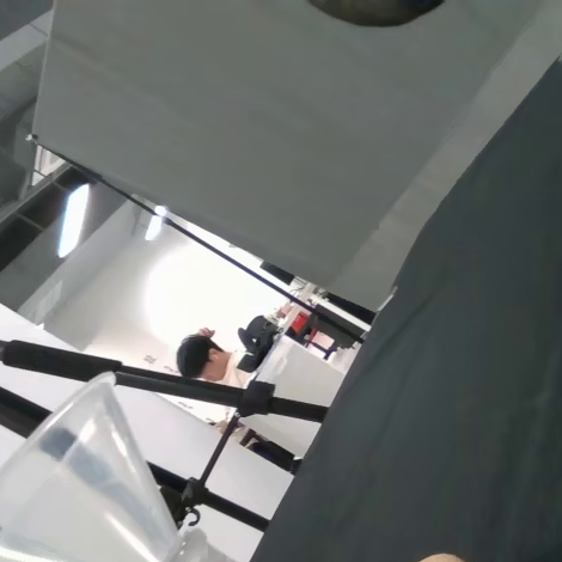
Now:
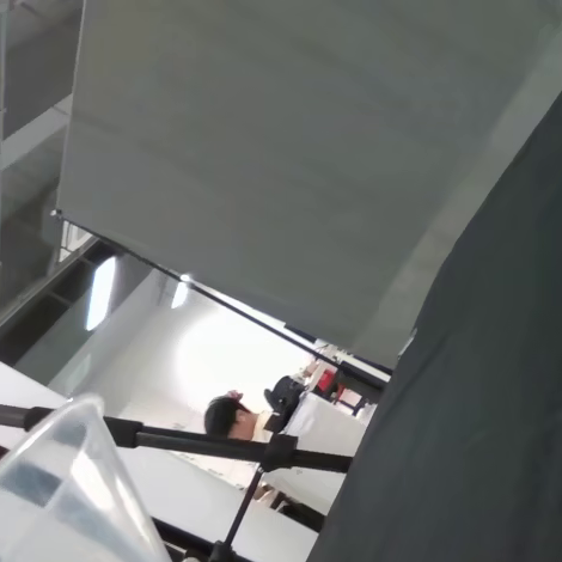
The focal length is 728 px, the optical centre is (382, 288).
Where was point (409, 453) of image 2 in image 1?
[388, 412]
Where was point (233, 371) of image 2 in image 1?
[204, 306]
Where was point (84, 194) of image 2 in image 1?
[62, 121]
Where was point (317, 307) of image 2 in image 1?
[296, 252]
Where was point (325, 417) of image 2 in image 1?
[298, 361]
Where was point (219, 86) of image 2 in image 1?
[207, 19]
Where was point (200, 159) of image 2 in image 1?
[184, 93]
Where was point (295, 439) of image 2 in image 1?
[273, 387]
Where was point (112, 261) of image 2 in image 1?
[86, 188]
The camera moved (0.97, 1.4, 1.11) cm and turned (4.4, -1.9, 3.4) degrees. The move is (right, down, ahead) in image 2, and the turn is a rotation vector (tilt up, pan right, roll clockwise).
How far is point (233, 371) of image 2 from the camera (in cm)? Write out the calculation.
In image 1: (204, 306)
Lens distortion: small
Corrected for the turn = (204, 306) rotated by (-4.4, 1.9, -3.4) degrees = (232, 372)
Disparity in x = 232 - 233 = -1 px, too small to triangulate
Estimated depth ≈ 674.4 cm
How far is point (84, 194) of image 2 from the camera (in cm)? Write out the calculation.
In image 1: (62, 121)
Lens distortion: small
Corrected for the turn = (62, 121) rotated by (-4.4, 1.9, -3.4) degrees = (87, 199)
Disparity in y = 199 - 194 = 5 px, too small to triangulate
Estimated depth ≈ 217.0 cm
